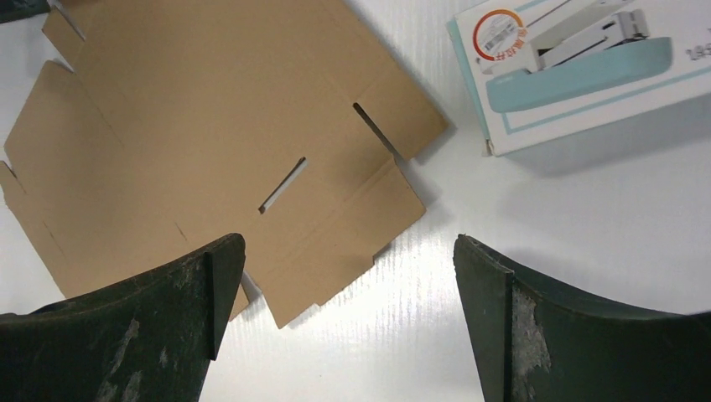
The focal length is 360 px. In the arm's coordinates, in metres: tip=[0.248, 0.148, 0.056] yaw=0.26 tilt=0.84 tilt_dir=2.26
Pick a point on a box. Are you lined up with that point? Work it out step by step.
Box: at (573, 64)
Going straight down, the gripper lands at: (387, 225)
Gap right in the image ≈ 0.078 m
Gap up in the image ≈ 0.067 m
Image right, in the arm's axes = (cos(yaw), sin(yaw)) = (cos(0.26), sin(0.26)) = (0.966, 0.257)
Image up, in the arm's axes = (-sin(yaw), cos(yaw)) = (-0.257, 0.966)
Move = gap right · image right + gap up · image up = 0.078 · (0.966, 0.257) + 0.067 · (-0.257, 0.966) = (0.058, 0.085) m
Goal = tip + move = (0.248, 0.148) + (0.058, 0.085) = (0.306, 0.233) m
Length of the move = √(0.058² + 0.085²) = 0.103 m
Lined up (within 0.02 m)? 0.103 ≥ 0.02, so no
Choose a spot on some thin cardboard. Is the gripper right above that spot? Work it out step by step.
Thin cardboard: at (215, 90)
Going straight down, the gripper lands at: (387, 225)
Gap right in the image ≈ -0.113 m
Gap up in the image ≈ 0.076 m
Image right, in the arm's axes = (cos(yaw), sin(yaw)) = (cos(0.26), sin(0.26)) = (0.966, 0.257)
Image up, in the arm's axes = (-sin(yaw), cos(yaw)) = (-0.257, 0.966)
Move = gap right · image right + gap up · image up = -0.113 · (0.966, 0.257) + 0.076 · (-0.257, 0.966) = (-0.129, 0.044) m
Goal = tip + move = (0.248, 0.148) + (-0.129, 0.044) = (0.119, 0.192) m
Length of the move = √((-0.129)² + 0.044²) = 0.136 m
Lined up (within 0.02 m)? 0.136 ≥ 0.02, so no
